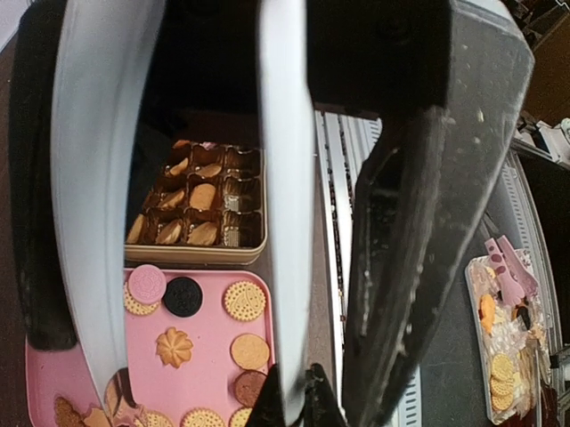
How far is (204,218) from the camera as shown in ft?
1.09

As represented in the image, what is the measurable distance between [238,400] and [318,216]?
25.9 cm

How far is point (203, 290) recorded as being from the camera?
1.092ft

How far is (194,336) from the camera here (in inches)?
12.29

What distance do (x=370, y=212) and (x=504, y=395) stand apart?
1.642ft

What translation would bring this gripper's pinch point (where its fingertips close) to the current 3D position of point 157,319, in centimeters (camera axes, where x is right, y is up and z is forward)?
(-15.6, -5.7, 21.4)

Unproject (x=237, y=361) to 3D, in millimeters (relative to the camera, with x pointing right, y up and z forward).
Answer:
(-62, -156, 309)

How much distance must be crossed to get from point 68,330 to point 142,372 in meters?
0.29

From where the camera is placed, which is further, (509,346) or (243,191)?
(509,346)

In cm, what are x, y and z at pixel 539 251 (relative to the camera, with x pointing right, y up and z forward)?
(56.1, -6.4, 52.4)

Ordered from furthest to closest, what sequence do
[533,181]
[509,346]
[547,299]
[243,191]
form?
[533,181] → [547,299] → [509,346] → [243,191]

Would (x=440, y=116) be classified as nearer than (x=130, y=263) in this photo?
Yes

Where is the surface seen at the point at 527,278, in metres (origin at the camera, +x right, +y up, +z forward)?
(0.401, -0.095, 0.399)

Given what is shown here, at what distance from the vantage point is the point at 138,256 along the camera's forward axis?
304mm

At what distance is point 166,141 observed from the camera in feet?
0.32

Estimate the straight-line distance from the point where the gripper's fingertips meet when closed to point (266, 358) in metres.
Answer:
0.25

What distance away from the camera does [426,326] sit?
0.04 metres

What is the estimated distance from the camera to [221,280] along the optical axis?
13.48 inches

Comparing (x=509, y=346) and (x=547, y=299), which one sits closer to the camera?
(x=509, y=346)

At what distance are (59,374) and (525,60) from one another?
42.9 centimetres

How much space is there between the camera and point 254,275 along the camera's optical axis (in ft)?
1.13

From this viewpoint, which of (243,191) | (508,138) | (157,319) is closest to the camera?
(508,138)

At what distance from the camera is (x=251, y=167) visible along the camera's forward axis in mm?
372

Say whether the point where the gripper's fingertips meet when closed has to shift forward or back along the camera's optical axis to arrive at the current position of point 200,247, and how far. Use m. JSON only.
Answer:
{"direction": "forward", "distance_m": 0.208}

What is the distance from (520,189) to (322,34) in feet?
2.48

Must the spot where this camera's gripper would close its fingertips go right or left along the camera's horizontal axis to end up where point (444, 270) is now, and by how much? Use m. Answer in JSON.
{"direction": "right", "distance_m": 0.021}

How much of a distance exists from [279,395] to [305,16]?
0.09 meters
